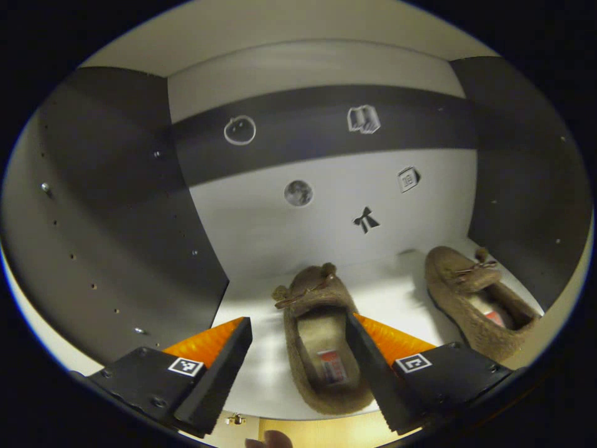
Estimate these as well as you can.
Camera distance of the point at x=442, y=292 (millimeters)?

179 mm

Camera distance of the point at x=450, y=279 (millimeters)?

170 mm

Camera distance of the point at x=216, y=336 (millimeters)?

98 mm

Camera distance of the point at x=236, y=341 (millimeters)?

96 mm

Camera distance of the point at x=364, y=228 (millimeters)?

287 mm

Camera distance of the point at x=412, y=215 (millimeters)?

278 mm

